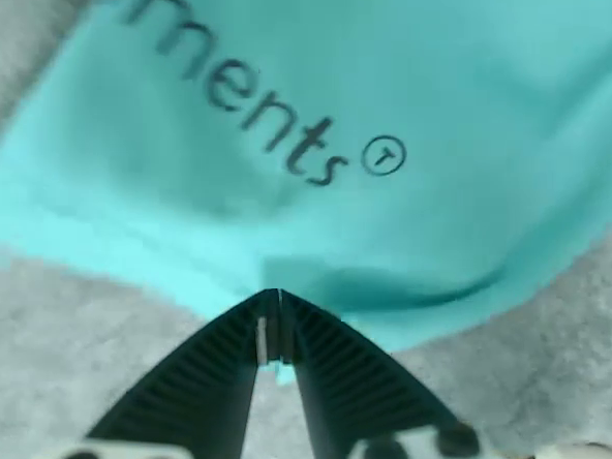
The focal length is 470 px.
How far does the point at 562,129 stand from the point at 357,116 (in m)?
0.064

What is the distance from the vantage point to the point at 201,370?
0.098m

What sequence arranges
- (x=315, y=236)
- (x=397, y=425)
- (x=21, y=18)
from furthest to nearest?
(x=315, y=236) → (x=21, y=18) → (x=397, y=425)

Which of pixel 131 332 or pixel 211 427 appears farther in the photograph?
pixel 131 332

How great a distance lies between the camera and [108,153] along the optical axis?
0.132 m

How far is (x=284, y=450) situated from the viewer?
0.204 meters

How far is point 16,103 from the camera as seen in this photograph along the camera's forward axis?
0.124m

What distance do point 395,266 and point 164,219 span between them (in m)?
0.078

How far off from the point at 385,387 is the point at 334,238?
6.7cm

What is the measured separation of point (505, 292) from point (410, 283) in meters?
0.036

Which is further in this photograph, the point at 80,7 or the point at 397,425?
the point at 80,7

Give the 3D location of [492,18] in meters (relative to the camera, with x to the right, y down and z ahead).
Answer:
(0.050, -0.056, 0.124)

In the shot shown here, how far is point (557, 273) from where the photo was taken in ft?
0.559

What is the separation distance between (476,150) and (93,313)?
13.5 cm

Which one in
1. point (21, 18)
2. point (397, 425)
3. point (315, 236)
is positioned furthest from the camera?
point (315, 236)

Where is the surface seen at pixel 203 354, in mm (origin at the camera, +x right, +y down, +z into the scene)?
(-23, 27, 103)

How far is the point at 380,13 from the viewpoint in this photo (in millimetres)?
122

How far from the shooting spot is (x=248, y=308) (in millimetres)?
119

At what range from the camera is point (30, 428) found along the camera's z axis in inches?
7.16

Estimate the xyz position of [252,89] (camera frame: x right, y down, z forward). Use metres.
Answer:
(-0.015, -0.038, 0.127)

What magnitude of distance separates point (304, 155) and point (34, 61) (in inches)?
2.93

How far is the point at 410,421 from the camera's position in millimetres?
85

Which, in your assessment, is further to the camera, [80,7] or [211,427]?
[80,7]
